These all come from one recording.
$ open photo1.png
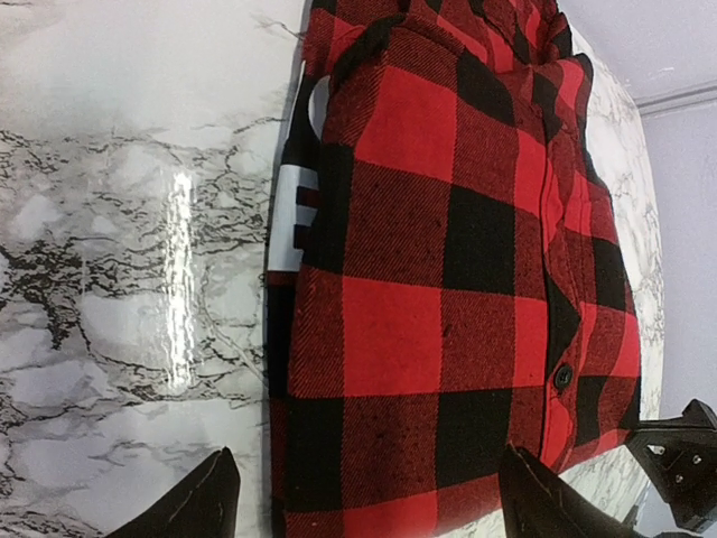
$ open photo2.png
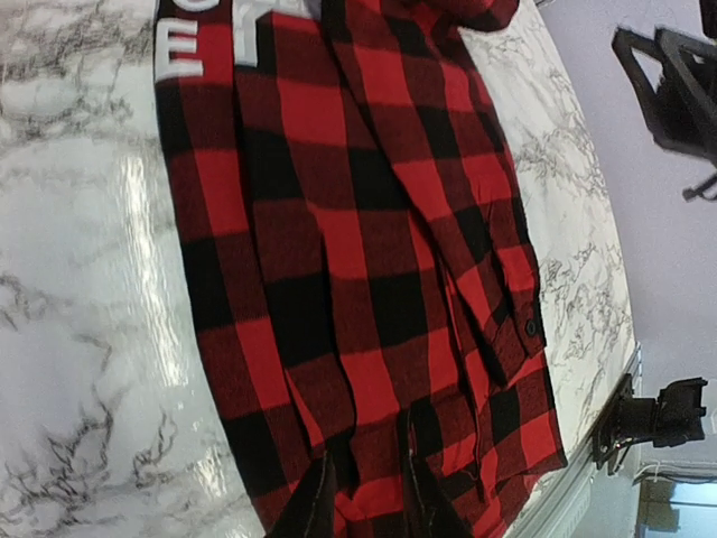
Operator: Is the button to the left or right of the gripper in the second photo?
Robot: Right.
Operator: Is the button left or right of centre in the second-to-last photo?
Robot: Right.
